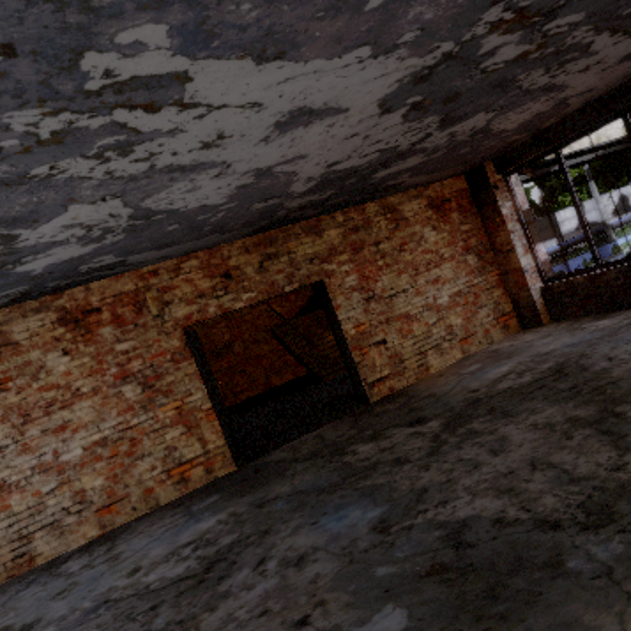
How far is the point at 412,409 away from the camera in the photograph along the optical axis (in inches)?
305

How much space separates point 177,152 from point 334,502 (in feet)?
10.9

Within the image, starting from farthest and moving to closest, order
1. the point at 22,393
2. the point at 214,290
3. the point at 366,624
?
the point at 214,290
the point at 22,393
the point at 366,624

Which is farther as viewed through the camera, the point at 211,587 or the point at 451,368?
the point at 451,368

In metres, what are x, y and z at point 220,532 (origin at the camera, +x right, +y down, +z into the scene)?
(-0.93, 2.18, 5.72)

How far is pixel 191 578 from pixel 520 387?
4.17 m

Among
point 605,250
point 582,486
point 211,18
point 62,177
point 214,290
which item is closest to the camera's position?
point 211,18

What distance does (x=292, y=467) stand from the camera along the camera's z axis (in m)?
7.16

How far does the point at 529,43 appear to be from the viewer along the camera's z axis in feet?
15.4

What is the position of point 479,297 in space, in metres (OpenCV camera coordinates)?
(3.12, -0.33, 10.47)

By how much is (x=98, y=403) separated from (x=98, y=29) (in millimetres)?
6114

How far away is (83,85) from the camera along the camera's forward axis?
296 cm

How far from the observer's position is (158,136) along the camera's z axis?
154 inches

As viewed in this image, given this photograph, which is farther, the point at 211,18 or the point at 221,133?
the point at 221,133

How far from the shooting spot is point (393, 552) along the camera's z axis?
381 centimetres

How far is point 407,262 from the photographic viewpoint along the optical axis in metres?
9.98

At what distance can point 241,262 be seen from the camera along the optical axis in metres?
8.83

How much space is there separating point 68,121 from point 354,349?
6.61 meters

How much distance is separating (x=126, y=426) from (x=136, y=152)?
484 cm

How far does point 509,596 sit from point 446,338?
7433 mm

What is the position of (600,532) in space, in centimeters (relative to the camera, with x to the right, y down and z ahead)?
(159, 121, 305)

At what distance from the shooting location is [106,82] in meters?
3.00

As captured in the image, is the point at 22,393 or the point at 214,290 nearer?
the point at 22,393
